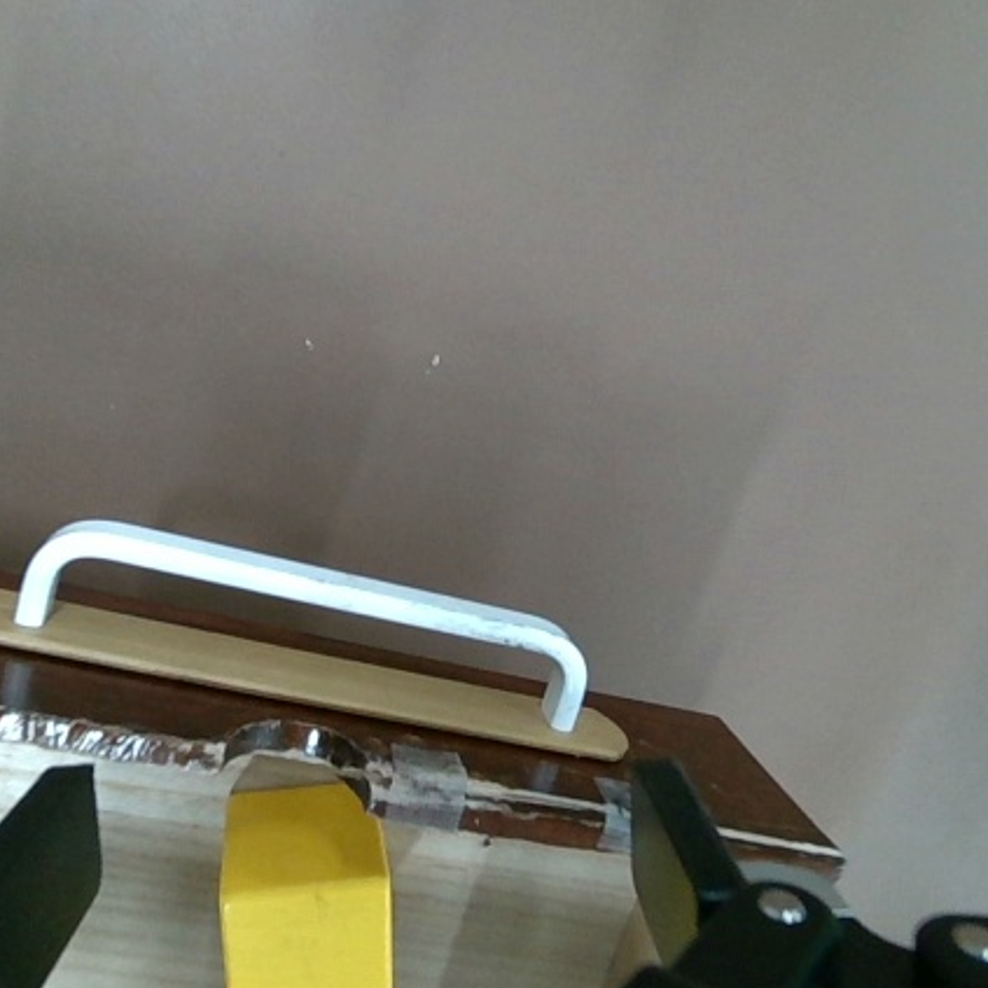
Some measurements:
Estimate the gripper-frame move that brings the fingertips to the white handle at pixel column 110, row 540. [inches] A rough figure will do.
left: 3; up: 1; forward: 3
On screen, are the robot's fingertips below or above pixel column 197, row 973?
above
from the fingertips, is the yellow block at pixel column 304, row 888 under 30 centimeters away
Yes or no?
yes
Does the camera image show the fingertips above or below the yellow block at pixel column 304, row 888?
above
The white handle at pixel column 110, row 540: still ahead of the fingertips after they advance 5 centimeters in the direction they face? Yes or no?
yes
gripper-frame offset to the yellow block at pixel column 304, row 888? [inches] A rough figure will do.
left: 1; down: 3; forward: 3
